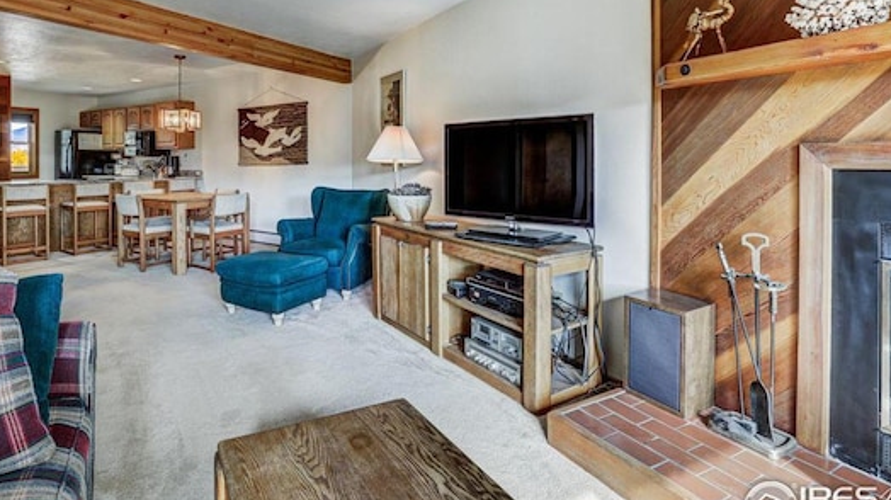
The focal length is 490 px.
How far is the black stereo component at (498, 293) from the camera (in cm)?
254.8
